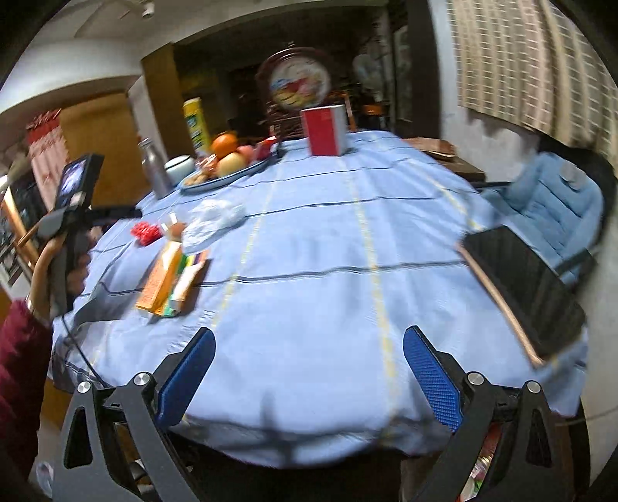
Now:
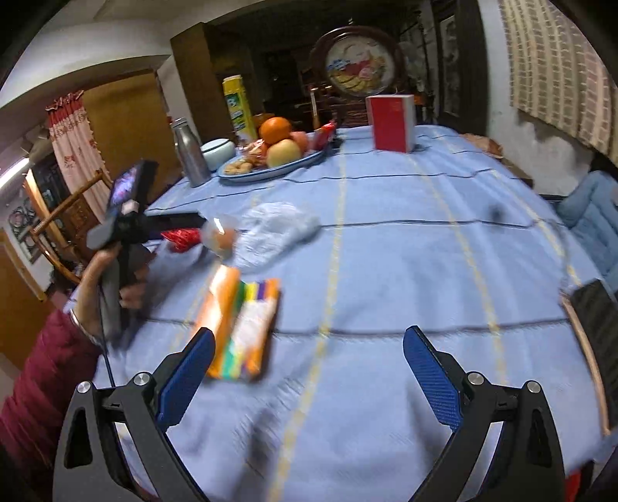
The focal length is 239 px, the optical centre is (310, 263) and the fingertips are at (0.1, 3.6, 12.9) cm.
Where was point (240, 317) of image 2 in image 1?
[180, 278]
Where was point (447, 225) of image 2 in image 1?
[351, 204]
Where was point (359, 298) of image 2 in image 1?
[264, 257]
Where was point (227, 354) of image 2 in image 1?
[169, 301]
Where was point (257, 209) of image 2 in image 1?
[200, 205]
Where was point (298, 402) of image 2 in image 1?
[210, 323]
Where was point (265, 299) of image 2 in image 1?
[198, 263]
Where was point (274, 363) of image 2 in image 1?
[198, 302]
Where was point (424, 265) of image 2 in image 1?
[322, 232]
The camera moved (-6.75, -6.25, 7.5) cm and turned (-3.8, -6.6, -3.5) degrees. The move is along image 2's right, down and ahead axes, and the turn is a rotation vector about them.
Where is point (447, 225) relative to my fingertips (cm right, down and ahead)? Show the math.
Same point in image 1: (351, 204)
Lens distortion: too large to triangulate
Depth by eye ≈ 27.2 cm
Right of the camera ≈ 17.9 cm
Down from the camera ≈ -4.9 cm
From the fingertips = (right, down, depth) - fingertips = (17.9, -4.9, 27.2) - (0.1, 3.6, 12.9) = (17.8, -8.5, 14.3) cm
Between the fingers? no
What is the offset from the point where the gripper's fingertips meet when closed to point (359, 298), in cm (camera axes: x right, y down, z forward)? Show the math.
Same point in image 1: (264, 257)
Lens distortion: small
Corrected for the turn = (264, 257) rotated by (3.8, 6.6, 3.5) degrees = (293, 239)
Shift in x = 293 - 359 = -66 px
Pixels from centre = 293 - 310 = -17 px
Depth = (focal length * move right - pixels from centre * move ahead) / shift = (239 * (-6.75) - (-17) * 7.5) / (-66) = (-1613.25 - (-127.5)) / (-66) = -1485.75 / (-66) = 22.5 cm
Right of the camera = (x - centre x) * depth / focal length = (359 - 310) * 22.5 / 239 = 4.6 cm
Down from the camera = (y - centre y) * depth / focal length = (298 - 263) * 22.5 / 239 = 3.3 cm
From the fingertips = (right, down, depth) - fingertips = (4.6, 3.3, 22.5) - (0.1, 3.6, 12.9) = (4.5, -0.3, 9.6) cm
Between the fingers? no
